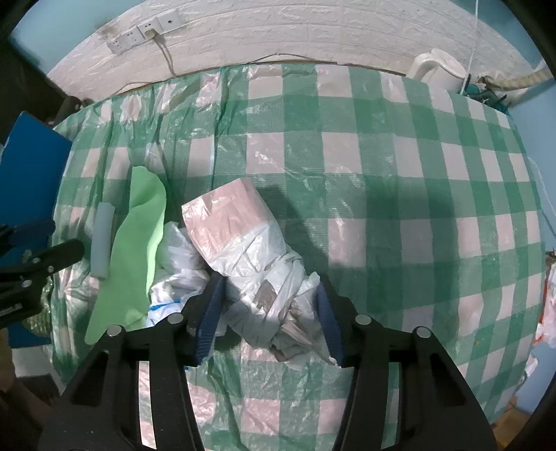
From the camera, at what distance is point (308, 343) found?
0.316 feet

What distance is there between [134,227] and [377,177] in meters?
0.195

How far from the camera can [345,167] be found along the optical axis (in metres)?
0.150

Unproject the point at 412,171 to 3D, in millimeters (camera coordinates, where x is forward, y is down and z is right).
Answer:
(142, -43, 116)

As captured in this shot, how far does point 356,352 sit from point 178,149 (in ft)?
0.614

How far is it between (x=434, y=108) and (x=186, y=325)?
0.816ft

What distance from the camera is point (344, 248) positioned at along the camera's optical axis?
0.143 m

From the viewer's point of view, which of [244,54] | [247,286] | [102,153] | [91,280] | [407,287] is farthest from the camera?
[244,54]

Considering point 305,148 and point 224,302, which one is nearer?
point 224,302

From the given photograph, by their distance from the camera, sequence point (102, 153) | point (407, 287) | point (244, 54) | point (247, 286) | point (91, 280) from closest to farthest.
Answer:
point (247, 286) < point (407, 287) < point (91, 280) < point (102, 153) < point (244, 54)

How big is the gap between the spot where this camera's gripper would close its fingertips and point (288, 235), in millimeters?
38

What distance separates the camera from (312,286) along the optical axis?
10.5cm

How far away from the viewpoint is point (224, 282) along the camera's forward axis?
0.110 meters

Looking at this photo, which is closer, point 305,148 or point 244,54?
point 305,148

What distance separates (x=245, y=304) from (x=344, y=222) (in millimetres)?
89

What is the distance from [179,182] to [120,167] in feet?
0.255

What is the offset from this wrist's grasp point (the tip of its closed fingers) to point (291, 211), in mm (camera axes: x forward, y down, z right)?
(22, -46, 15)

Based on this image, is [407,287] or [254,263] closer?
[254,263]

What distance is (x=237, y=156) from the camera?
0.526 ft

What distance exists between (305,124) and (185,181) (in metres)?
0.106

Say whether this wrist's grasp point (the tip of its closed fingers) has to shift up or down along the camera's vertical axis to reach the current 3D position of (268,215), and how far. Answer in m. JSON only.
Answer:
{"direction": "up", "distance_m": 0.041}

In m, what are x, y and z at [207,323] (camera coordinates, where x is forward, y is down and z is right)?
(0.079, 0.041, -0.025)

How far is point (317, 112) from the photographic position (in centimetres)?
15.4

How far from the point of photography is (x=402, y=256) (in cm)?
13.5

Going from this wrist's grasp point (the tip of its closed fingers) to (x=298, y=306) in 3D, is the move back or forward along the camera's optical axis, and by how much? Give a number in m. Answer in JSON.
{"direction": "back", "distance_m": 0.029}

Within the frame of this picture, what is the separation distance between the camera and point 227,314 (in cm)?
10.7

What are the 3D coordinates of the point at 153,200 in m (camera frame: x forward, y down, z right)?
(0.151, -0.019, -0.091)
